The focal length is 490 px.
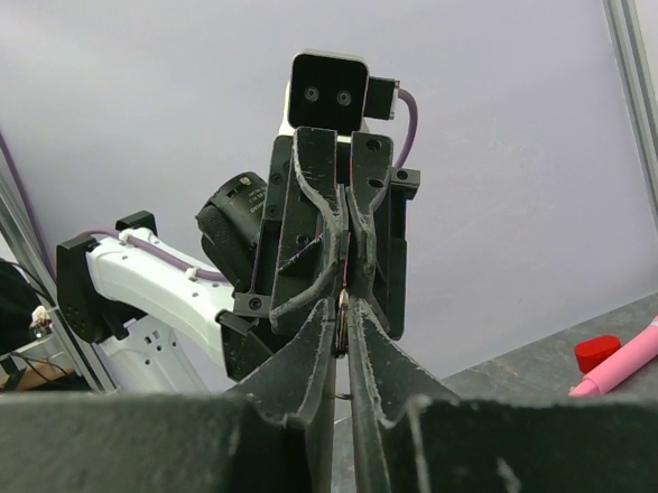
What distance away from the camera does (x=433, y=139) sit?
79.2 cm

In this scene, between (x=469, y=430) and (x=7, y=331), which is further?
(x=7, y=331)

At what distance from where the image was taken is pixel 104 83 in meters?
0.750

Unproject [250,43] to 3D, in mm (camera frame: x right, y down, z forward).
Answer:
(-119, -311, 747)

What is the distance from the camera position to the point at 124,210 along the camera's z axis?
2.592 feet

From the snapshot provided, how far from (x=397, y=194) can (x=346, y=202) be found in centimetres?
8.2

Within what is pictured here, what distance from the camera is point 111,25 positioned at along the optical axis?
733 millimetres

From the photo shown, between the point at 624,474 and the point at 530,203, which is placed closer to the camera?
the point at 624,474

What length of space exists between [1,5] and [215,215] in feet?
2.161

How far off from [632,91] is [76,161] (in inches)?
35.43

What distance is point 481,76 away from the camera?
774 mm

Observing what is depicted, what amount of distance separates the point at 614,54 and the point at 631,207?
0.859 ft

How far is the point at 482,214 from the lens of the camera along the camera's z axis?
0.822 m

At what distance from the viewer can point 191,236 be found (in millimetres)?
801

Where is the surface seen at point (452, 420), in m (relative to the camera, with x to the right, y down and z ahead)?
(0.008, 0.012, 0.033)

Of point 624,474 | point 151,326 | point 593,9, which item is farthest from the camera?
point 593,9

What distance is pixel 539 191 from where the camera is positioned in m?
0.818

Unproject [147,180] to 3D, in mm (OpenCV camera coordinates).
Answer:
(-288, -104, 782)

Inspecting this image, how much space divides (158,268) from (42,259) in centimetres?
47.3

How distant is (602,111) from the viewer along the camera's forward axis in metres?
0.793

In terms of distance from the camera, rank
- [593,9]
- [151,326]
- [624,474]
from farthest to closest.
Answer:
[593,9] > [151,326] > [624,474]

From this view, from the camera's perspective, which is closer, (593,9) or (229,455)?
(229,455)

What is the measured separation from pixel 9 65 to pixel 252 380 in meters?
0.856
